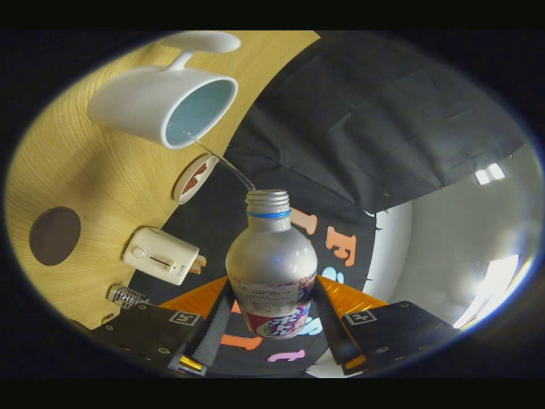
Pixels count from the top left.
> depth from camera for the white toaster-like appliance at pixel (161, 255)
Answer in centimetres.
36.8 centimetres
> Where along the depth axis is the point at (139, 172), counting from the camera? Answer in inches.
9.1 inches
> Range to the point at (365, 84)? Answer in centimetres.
45.4 centimetres
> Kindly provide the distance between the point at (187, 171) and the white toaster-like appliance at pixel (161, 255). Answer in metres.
0.257 metres
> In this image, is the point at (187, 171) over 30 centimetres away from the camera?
yes
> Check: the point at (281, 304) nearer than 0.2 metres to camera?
yes
